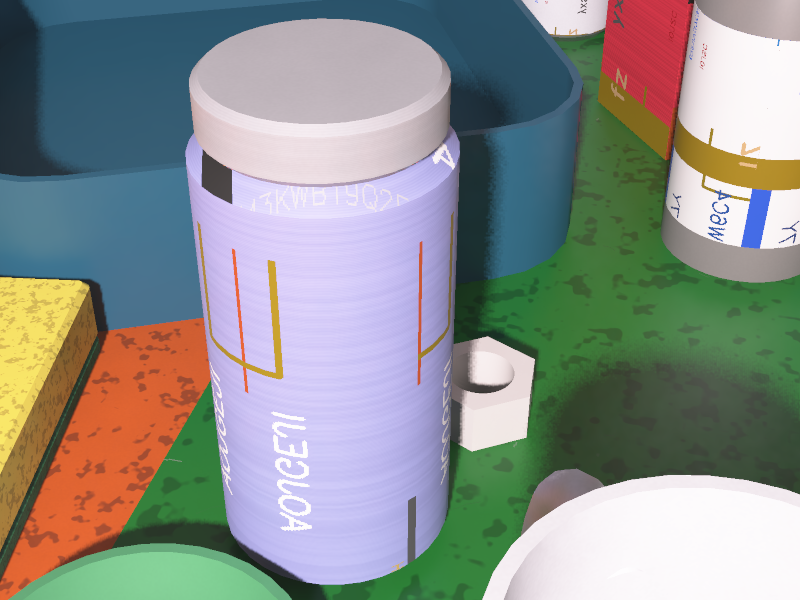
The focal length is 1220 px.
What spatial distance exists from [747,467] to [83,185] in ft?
0.74

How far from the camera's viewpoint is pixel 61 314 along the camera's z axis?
386mm

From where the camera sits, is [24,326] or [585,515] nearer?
[585,515]

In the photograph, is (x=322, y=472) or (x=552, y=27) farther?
(x=552, y=27)

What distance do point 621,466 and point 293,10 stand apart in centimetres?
36.8

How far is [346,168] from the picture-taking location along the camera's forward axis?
10.05 inches

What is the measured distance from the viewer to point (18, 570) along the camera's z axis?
1.109 ft

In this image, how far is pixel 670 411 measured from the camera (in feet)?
1.29

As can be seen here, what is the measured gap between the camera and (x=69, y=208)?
39.6 centimetres

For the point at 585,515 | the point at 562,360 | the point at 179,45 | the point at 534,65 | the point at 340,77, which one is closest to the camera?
the point at 585,515

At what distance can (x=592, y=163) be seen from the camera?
523mm

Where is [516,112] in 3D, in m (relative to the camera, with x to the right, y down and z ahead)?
(0.050, -0.081, 0.528)

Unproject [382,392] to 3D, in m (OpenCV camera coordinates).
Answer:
(-0.004, 0.022, 0.291)

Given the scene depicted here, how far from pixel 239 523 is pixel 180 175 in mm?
125

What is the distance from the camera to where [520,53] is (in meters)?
0.51

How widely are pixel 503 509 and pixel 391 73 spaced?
0.474 feet

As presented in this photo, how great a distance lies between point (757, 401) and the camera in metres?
0.40
